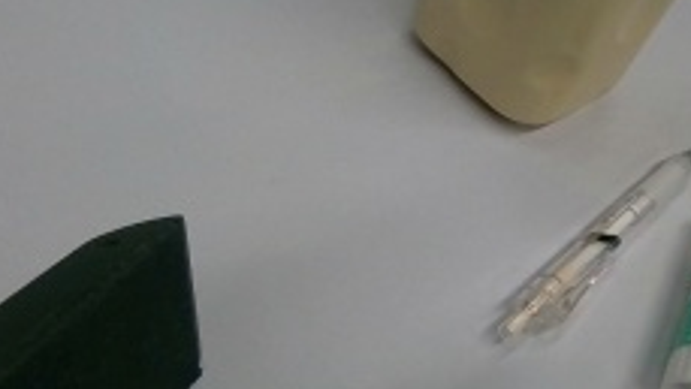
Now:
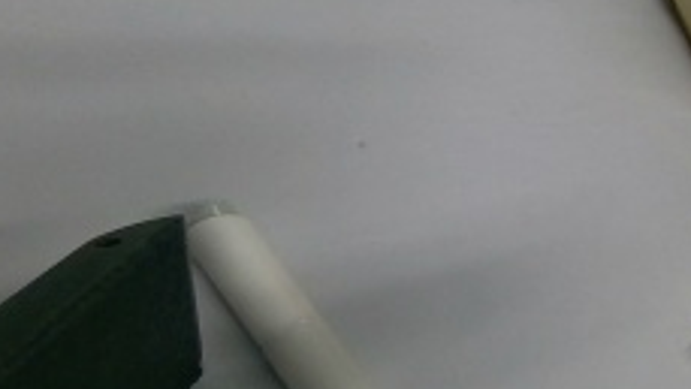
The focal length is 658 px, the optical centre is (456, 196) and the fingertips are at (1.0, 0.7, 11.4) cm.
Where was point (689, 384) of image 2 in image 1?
[487, 364]
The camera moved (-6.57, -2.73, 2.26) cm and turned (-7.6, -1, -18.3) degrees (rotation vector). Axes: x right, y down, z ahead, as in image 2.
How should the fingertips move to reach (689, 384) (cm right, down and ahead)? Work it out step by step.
Match in image 1: (487, 364)
Lens distortion: small
Corrected for the turn = (487, 364) rotated by (7.6, 1, 18.3) degrees = (458, 278)
Parallax in x = 458 − 689 = -231 px
Pixels from centre = 458 − 456 = 2 px
Depth = (focal length × move right − pixels from centre × move ahead) ÷ parallax = (658 × (-6.57) − 2 × 2.26) ÷ (-231) = (-4323.06 − 4.52) ÷ (-231) = -4327.58 ÷ (-231) = 18.7 cm
Right of the camera = (x − centre x) × depth ÷ focal length = (689 − 456) × 18.7 ÷ 658 = 6.6 cm
Down from the camera = (y − centre y) × depth ÷ focal length = (384 − 196) × 18.7 ÷ 658 = 5.3 cm
Offset = (right, down, depth) − fingertips = (6.6, 5.3, 18.7) − (1.0, 0.7, 11.4) = (5.6, 4.6, 7.3) cm
Would the fingertips close on that exact spot? no
